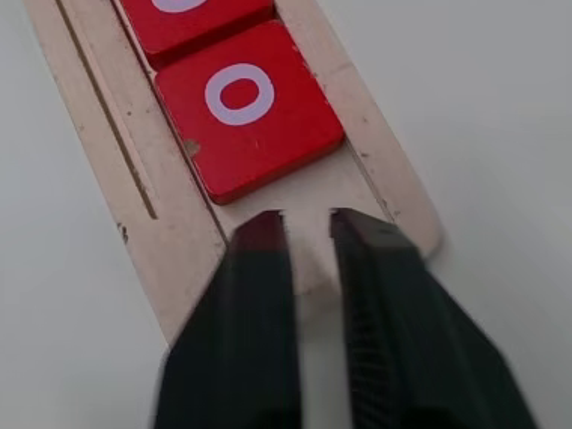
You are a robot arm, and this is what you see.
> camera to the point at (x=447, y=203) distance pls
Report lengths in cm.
12.9 cm
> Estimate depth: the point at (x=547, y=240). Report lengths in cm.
12.8 cm
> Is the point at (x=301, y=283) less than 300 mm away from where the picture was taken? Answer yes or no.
yes
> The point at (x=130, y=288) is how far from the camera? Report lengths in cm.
12.2 cm
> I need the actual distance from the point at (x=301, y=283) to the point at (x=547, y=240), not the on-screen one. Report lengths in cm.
5.3 cm
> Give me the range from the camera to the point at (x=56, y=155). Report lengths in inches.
5.0 in
